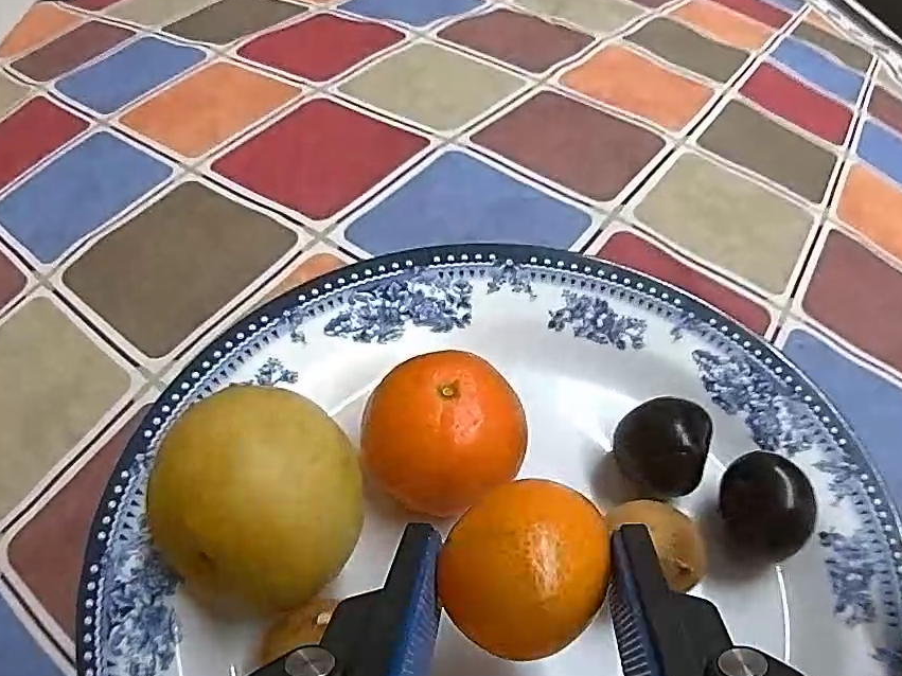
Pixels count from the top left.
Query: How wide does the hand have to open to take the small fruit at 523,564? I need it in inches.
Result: 1.3 in
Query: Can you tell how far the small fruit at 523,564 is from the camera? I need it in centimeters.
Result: 10.3 cm
